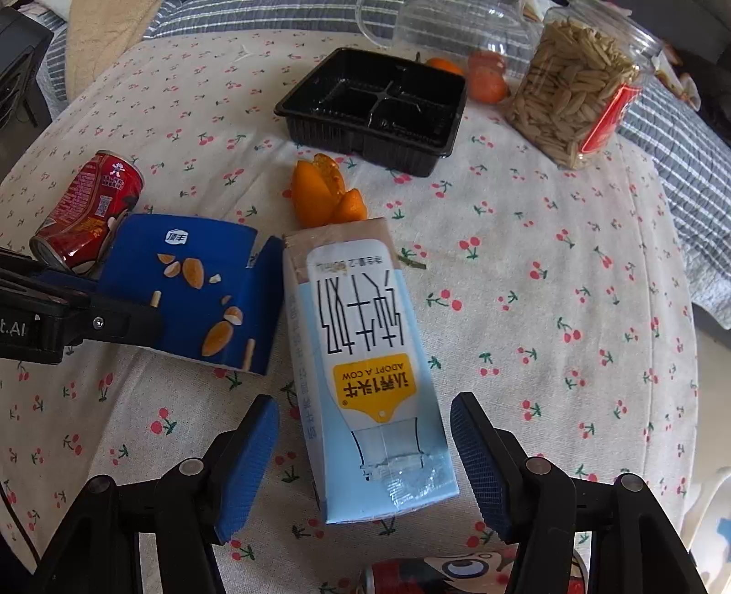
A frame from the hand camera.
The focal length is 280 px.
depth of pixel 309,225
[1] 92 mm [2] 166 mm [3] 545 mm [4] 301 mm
2
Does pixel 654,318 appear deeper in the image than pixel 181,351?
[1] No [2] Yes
2
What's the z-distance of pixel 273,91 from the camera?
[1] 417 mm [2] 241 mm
2
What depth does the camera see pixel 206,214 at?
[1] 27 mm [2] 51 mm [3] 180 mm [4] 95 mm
3
